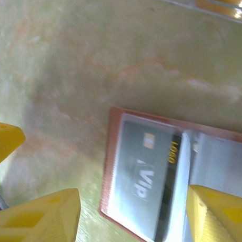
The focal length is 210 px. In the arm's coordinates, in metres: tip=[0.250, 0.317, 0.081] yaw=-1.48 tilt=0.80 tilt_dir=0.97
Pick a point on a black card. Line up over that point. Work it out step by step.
Black card: pixel (143, 173)
Spot straight below the gripper: (186, 171)
Error right in the image ≈ -0.036 m
Error up in the image ≈ -0.006 m
Image right, in the arm's axes = (cos(yaw), sin(yaw)) = (cos(-1.48), sin(-1.48)) = (0.091, -0.996)
Image up, in the arm's axes = (-sin(yaw), cos(yaw)) = (0.996, 0.091)
Move = error right × image right + error up × image up = -0.036 × (0.091, -0.996) + (-0.006) × (0.996, 0.091) = (-0.009, 0.035) m
Target = tip + move = (0.250, 0.317) + (-0.009, 0.035) = (0.241, 0.352) m
Length of the move = √((-0.009)² + 0.035²) = 0.036 m
Lined up before the move (within 0.02 m)? 0.036 ≥ 0.02, so no
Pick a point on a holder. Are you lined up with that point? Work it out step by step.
Holder: pixel (110, 163)
Spot straight below the gripper: (186, 171)
Error right in the image ≈ -0.074 m
Error up in the image ≈ -0.001 m
Image right, in the arm's axes = (cos(yaw), sin(yaw)) = (cos(-1.48), sin(-1.48)) = (0.091, -0.996)
Image up, in the arm's axes = (-sin(yaw), cos(yaw)) = (0.996, 0.091)
Move = error right × image right + error up × image up = -0.074 × (0.091, -0.996) + (-0.001) × (0.996, 0.091) = (-0.008, 0.074) m
Target = tip + move = (0.250, 0.317) + (-0.008, 0.074) = (0.242, 0.391) m
Length of the move = √((-0.008)² + 0.074²) = 0.074 m
Lined up (within 0.02 m)? 0.074 ≥ 0.02, so no
